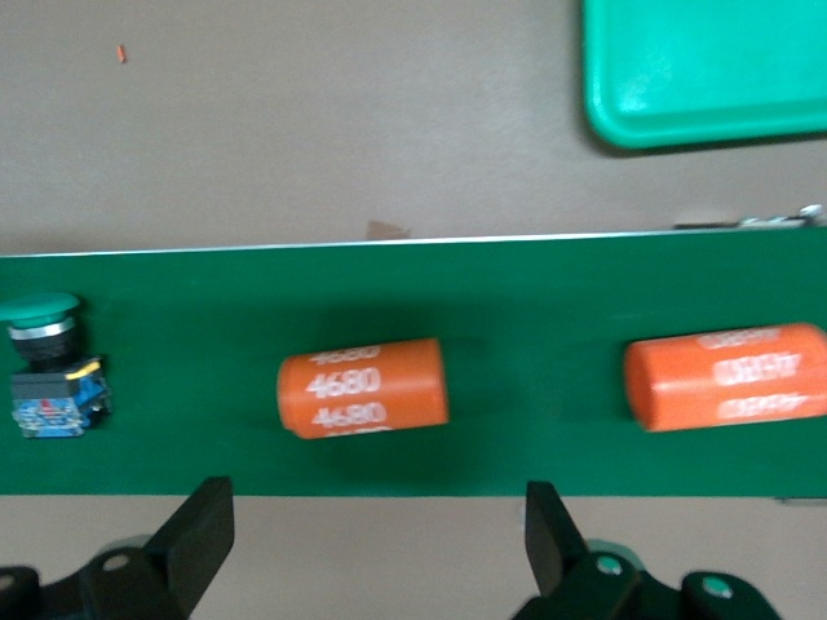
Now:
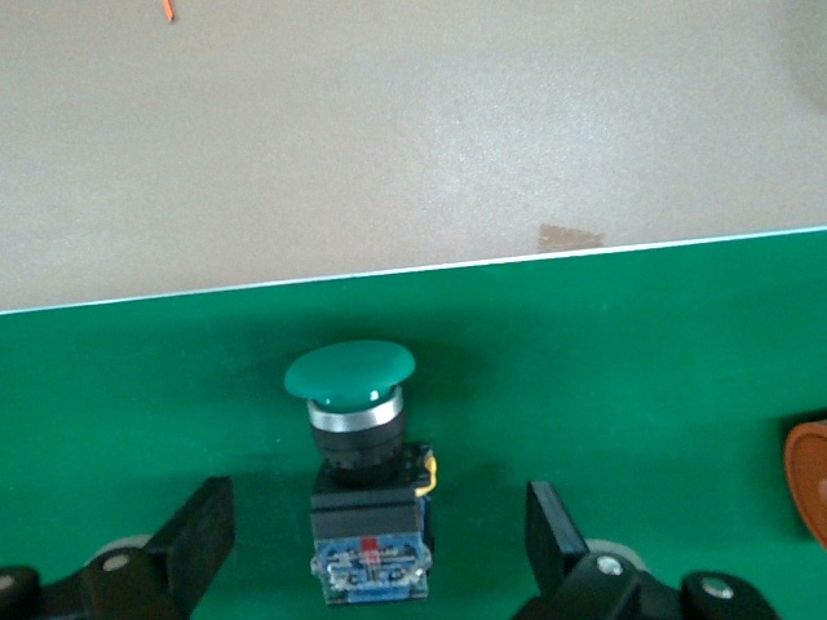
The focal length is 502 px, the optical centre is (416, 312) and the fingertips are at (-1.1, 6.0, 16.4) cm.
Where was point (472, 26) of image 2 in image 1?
[326, 81]
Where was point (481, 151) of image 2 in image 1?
[328, 167]
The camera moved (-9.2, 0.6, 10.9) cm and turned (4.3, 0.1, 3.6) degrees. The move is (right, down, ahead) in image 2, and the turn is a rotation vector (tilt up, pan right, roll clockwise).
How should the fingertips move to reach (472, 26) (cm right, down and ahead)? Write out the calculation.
Same point in image 1: (326, 81)
Lens distortion: small
With the camera's turn undone = (326, 81) rotated by (-4.3, -0.1, -3.6) degrees = (315, 131)
Shift in x = 315 - 472 = -157 px
Pixels from centre = 315 - 416 = -101 px
Depth = (focal length × move right - pixels from centre × move ahead) / shift = (502 × (-9.2) - (-101) × 10.9) / (-157) = (-4618.4 - (-1100.9)) / (-157) = -3517.5 / (-157) = 22.4 cm
Right of the camera = (x - centre x) × depth / focal length = (472 - 416) × 22.4 / 502 = 2.5 cm
Down from the camera = (y - centre y) × depth / focal length = (26 - 312) × 22.4 / 502 = -12.8 cm
From the fingertips = (right, down, depth) - fingertips = (2.5, -12.8, 22.4) - (-1.1, 6.0, 16.4) = (3.6, -18.8, 6.0) cm
If I closed now, would that point be between the fingertips? no
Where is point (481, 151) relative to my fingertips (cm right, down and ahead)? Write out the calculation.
Same point in image 1: (328, 167)
Lens distortion: small
With the camera's turn undone = (328, 167) rotated by (-4.3, -0.1, -3.6) degrees = (321, 213)
Shift in x = 321 - 481 = -160 px
Pixels from centre = 321 - 416 = -95 px
Depth = (focal length × move right - pixels from centre × move ahead) / shift = (502 × (-9.2) - (-95) × 10.9) / (-160) = (-4618.4 - (-1035.5)) / (-160) = -3582.9 / (-160) = 22.4 cm
Right of the camera = (x - centre x) × depth / focal length = (481 - 416) × 22.4 / 502 = 2.9 cm
Down from the camera = (y - centre y) × depth / focal length = (151 - 312) × 22.4 / 502 = -7.2 cm
From the fingertips = (right, down, depth) - fingertips = (2.9, -7.2, 22.4) - (-1.1, 6.0, 16.4) = (4.0, -13.2, 6.0) cm
If I closed now, would that point be between the fingertips? no
